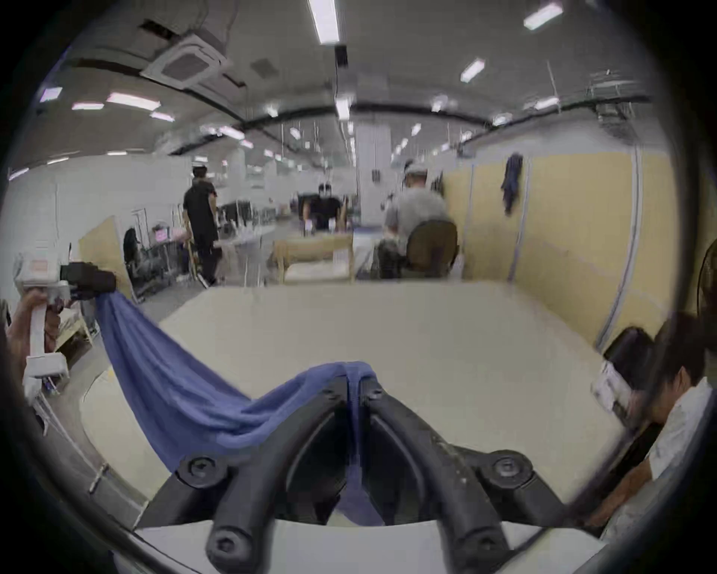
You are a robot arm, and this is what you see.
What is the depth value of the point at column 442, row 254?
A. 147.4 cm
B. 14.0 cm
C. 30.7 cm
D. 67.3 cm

A

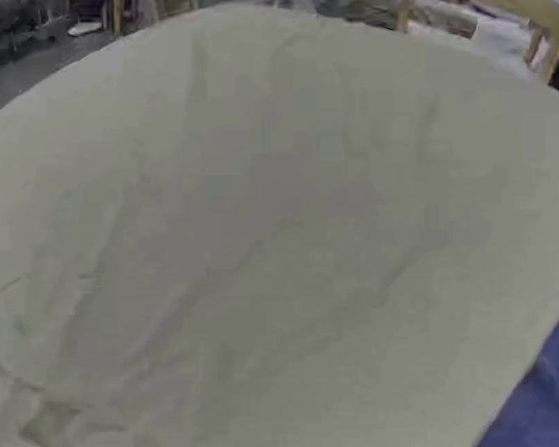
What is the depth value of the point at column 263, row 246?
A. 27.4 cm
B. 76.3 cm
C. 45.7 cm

A

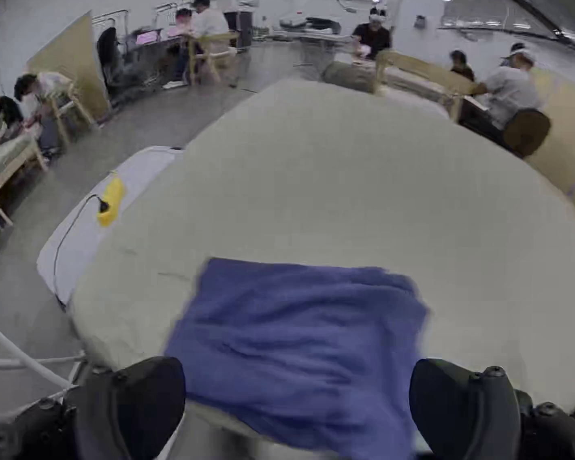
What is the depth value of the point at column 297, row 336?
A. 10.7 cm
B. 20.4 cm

B

